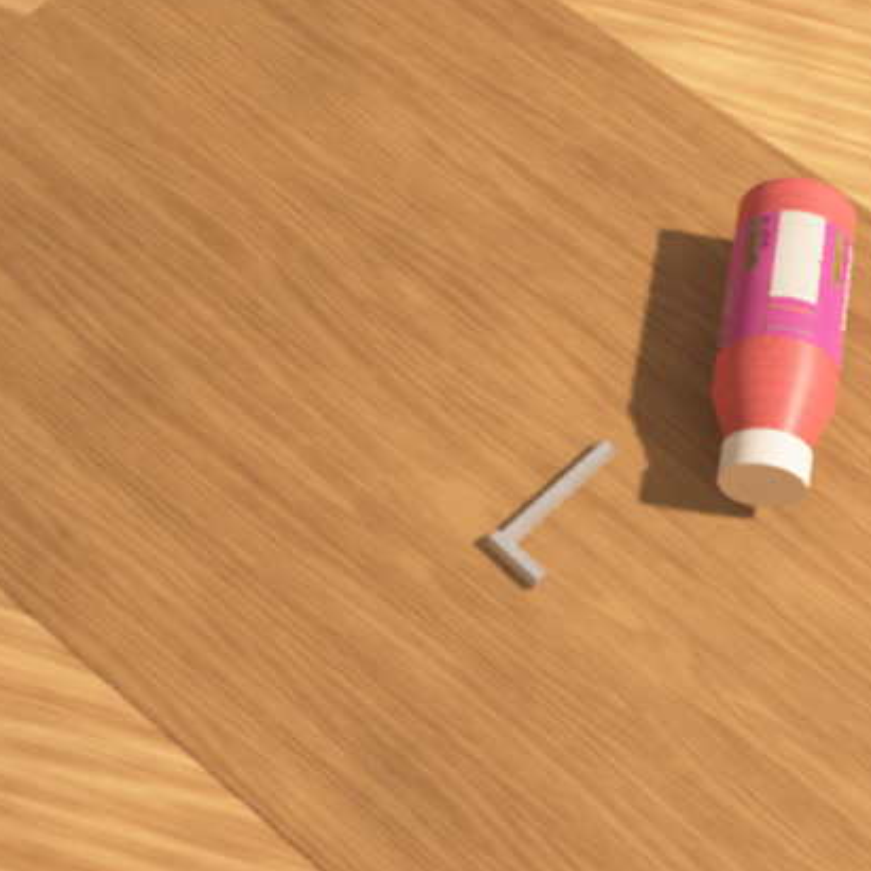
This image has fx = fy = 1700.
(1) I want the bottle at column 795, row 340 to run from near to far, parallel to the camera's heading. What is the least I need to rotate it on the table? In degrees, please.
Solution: 11
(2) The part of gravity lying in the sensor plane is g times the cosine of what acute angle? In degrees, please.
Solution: 61
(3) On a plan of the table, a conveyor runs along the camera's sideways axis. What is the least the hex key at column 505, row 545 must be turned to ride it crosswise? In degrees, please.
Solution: 46
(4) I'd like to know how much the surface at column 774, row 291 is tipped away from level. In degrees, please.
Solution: 18
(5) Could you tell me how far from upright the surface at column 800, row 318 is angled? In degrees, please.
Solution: 81
